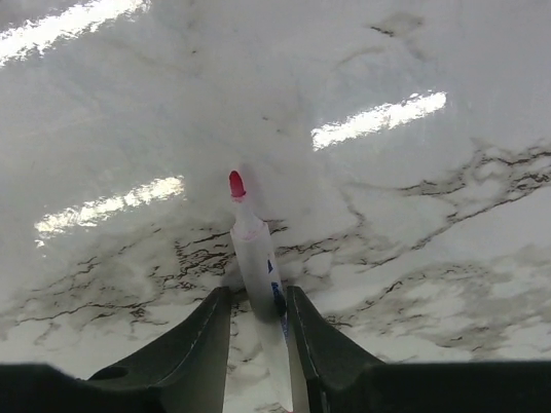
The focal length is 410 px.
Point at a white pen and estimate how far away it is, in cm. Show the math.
Pixel: (252, 238)
Opposite edges: (248, 295), (281, 287)
Apparent size = √((281 − 248)² + (295 − 287)²) = 34 px
Actual size ≈ 1.2 cm
Distance from the camera = focal length × actual size ÷ apparent size = 410 × 1.2 ÷ 34 = 14.5 cm
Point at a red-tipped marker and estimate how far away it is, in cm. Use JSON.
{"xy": [237, 192], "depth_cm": 13.0}
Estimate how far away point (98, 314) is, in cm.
15.4
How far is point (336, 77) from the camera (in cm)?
11.4
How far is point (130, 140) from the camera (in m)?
0.12
